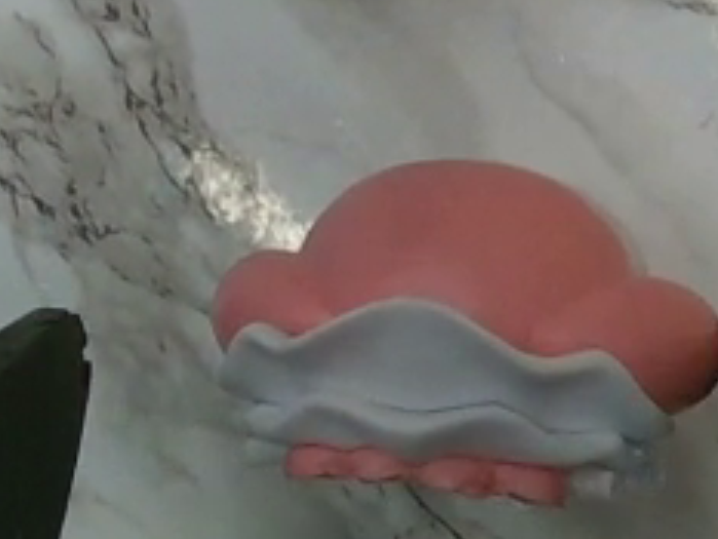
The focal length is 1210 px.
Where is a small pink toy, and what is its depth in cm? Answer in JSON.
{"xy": [463, 334], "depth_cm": 11.9}
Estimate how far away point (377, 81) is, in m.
0.18
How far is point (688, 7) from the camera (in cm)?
17.4
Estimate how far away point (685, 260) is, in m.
0.17
